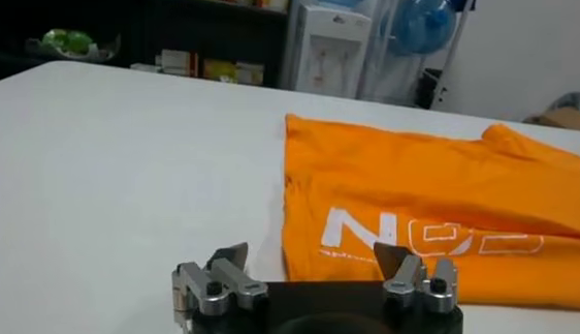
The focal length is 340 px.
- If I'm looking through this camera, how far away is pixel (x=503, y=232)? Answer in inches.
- about 11.8in
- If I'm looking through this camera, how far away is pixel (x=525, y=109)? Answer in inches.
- about 84.0in
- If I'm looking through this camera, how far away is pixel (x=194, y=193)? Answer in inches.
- about 11.9in
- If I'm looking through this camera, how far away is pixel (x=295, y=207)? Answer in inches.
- about 11.5in
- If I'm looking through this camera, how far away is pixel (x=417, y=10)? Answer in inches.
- about 57.1in
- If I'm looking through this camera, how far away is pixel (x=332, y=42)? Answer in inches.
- about 59.6in
